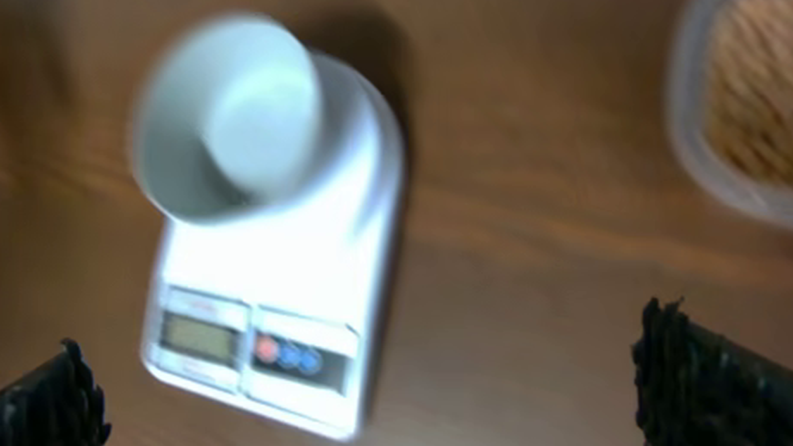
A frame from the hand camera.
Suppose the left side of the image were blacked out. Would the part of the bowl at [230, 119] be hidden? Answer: Yes.
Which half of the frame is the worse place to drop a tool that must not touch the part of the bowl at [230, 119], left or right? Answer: Left.
